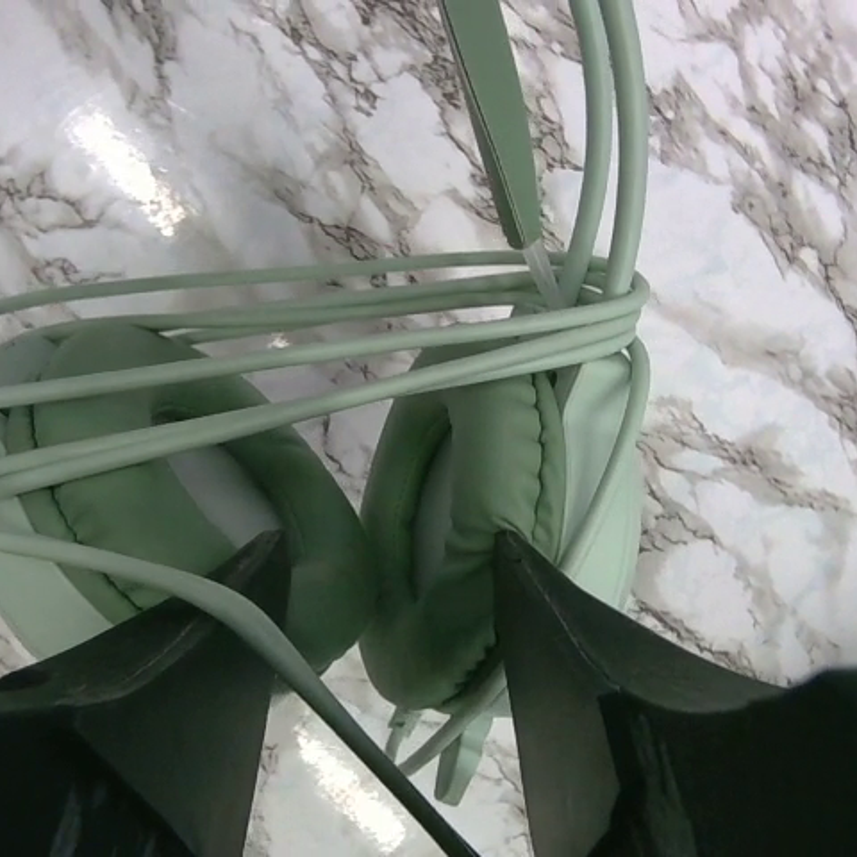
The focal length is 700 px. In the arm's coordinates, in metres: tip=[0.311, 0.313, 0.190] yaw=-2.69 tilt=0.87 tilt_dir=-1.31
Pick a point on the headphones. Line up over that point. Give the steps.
Headphones: pixel (104, 459)
Where the gripper would land: (365, 510)
Gap right in the image ≈ -0.053 m
Gap up in the image ≈ 0.016 m
Image right, in the arm's axes = (cos(yaw), sin(yaw)) = (cos(-2.69), sin(-2.69)) = (-0.900, -0.436)
Image up, in the arm's axes = (-sin(yaw), cos(yaw)) = (0.436, -0.900)
Move = gap right × image right + gap up × image up = -0.053 × (-0.900, -0.436) + 0.016 × (0.436, -0.900) = (0.055, 0.009) m
New position = tip + move = (0.311, 0.313) + (0.055, 0.009) = (0.366, 0.322) m
Length of the move = √(0.055² + 0.009²) = 0.056 m
Lined up before the move (within 0.02 m)? 0.056 ≥ 0.02, so no
